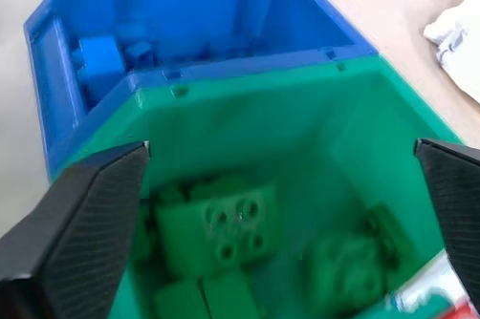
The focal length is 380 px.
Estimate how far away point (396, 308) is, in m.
0.128
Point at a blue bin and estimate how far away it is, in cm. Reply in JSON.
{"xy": [132, 21], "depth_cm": 24.3}
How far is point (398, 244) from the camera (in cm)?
19.7
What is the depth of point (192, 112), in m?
0.159
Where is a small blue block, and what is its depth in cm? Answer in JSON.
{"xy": [102, 70], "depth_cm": 20.0}
